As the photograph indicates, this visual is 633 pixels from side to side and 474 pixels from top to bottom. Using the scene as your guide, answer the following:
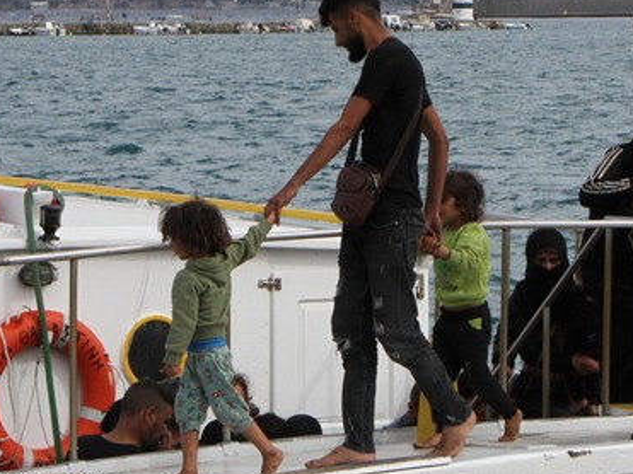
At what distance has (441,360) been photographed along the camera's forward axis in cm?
1326

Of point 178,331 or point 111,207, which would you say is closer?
point 178,331

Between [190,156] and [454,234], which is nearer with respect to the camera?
[454,234]

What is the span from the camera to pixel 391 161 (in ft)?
39.8

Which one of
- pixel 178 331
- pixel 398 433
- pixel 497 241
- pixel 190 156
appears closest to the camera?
pixel 178 331

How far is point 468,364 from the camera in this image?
44.7ft

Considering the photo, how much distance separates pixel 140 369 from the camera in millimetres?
16475

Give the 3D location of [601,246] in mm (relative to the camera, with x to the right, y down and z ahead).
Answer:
(1118, 37, 15119)

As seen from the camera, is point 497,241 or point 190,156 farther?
point 190,156

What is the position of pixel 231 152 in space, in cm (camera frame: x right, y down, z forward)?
(-171, -169, 7703)

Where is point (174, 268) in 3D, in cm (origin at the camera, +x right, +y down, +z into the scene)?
(-62, 14, 1680)

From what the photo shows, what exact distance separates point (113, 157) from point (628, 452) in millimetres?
63295

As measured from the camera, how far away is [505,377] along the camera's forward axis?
14.8m

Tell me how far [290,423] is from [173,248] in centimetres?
310

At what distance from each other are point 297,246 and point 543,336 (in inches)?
93.3

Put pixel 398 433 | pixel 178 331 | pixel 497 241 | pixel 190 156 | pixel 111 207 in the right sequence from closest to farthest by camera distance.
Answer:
pixel 178 331 → pixel 398 433 → pixel 111 207 → pixel 497 241 → pixel 190 156

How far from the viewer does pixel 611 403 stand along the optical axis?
15549 millimetres

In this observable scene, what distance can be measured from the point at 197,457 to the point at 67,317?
3780mm

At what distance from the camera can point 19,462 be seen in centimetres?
1552

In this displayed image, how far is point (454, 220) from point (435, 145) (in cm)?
124

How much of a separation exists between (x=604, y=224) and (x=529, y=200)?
4354 centimetres

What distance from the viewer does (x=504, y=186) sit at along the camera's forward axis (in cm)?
6188

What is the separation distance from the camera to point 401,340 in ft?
40.5
